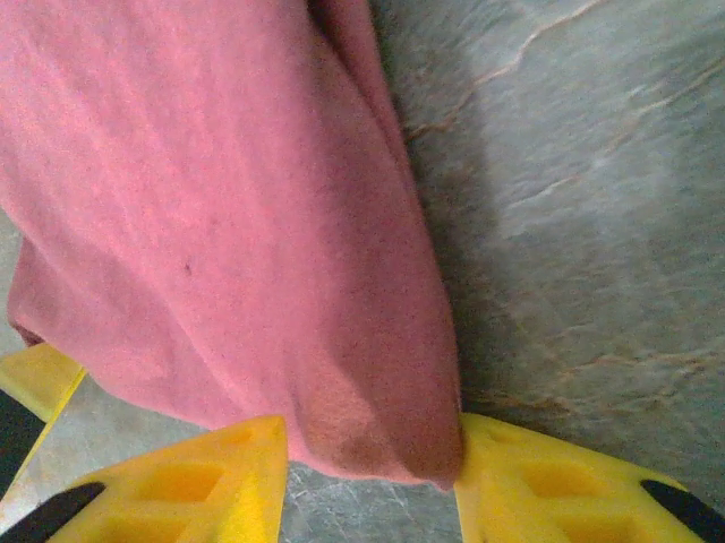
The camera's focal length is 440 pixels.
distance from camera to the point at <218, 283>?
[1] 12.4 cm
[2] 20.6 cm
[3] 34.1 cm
1
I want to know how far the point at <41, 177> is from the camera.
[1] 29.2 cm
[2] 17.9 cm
2
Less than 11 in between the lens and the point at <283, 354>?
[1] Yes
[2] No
1
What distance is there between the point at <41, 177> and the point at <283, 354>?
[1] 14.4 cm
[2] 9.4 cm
1
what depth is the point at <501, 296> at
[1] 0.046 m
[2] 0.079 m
2
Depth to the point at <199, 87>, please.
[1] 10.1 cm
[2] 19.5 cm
1
